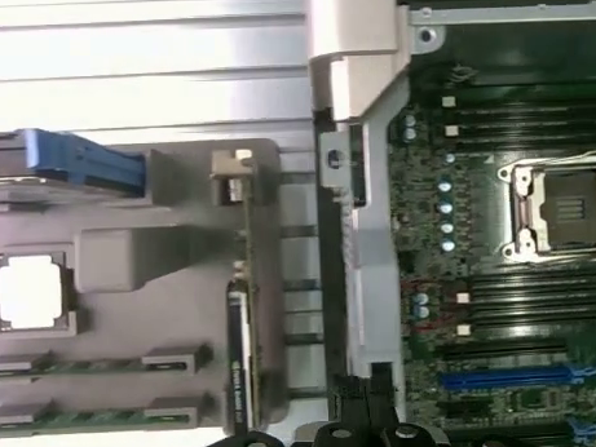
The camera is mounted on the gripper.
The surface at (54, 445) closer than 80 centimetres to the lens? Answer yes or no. yes
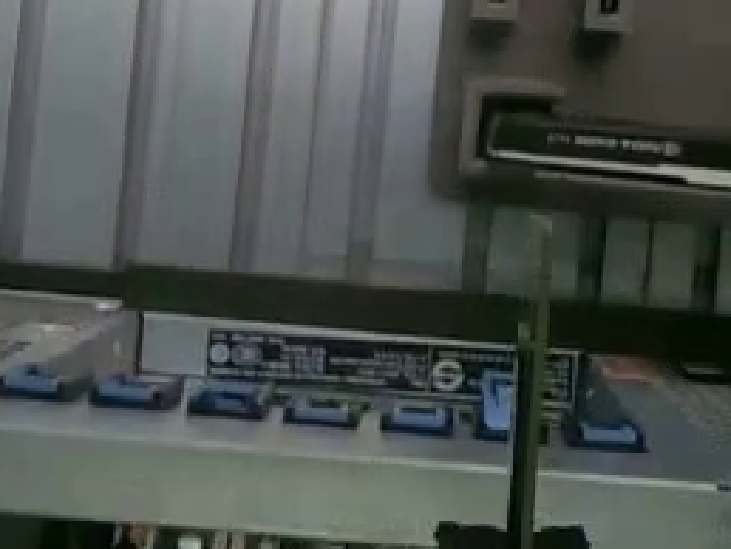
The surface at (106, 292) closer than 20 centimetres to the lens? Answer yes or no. no
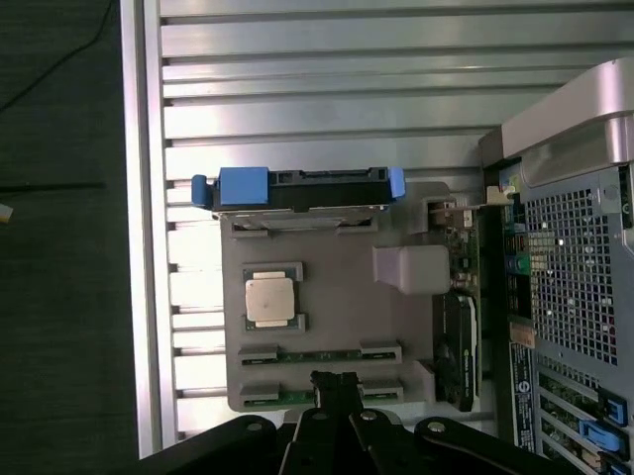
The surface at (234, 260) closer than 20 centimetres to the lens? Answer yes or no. no
